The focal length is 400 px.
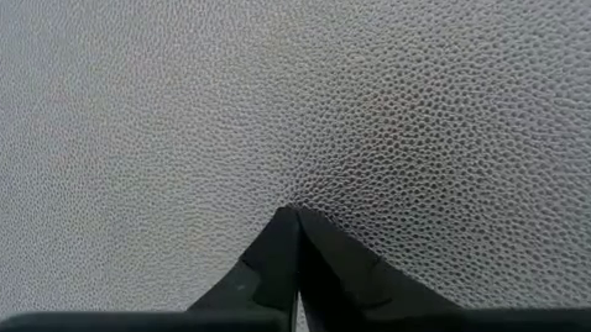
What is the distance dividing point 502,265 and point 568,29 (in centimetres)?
5.2

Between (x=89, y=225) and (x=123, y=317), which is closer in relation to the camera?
(x=123, y=317)

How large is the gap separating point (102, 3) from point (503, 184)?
116 millimetres

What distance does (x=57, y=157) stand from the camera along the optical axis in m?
0.125

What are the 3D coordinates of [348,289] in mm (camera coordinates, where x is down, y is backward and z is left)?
(20, -68, -8)

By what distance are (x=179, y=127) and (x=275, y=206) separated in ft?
0.115

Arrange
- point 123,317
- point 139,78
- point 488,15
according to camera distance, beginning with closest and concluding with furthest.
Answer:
point 123,317 < point 488,15 < point 139,78

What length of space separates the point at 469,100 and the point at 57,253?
0.133 metres

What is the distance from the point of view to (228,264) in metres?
0.113

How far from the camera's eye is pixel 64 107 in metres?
0.121

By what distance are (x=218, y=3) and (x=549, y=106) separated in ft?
0.262

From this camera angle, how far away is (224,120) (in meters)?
0.107

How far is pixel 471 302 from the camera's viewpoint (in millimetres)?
97

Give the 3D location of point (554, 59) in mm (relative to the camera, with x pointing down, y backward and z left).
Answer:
(-22, -85, -52)

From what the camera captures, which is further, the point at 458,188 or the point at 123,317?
the point at 458,188

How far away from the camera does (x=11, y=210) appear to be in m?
0.134

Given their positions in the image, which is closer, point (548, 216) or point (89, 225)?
point (548, 216)

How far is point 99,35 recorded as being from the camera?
0.372ft

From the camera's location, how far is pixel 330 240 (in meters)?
0.086

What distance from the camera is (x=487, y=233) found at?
3.70 inches

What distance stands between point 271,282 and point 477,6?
71 millimetres

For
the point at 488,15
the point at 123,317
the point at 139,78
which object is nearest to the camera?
the point at 123,317

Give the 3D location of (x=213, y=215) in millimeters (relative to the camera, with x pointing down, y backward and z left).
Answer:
(14, -113, 24)
